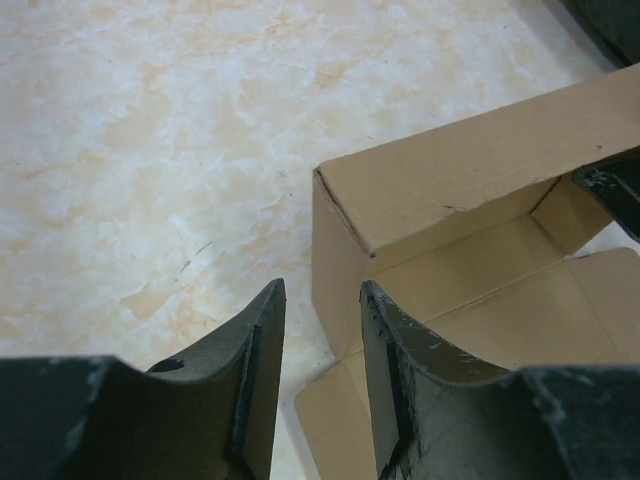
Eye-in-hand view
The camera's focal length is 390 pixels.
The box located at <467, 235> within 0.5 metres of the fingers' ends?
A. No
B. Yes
B
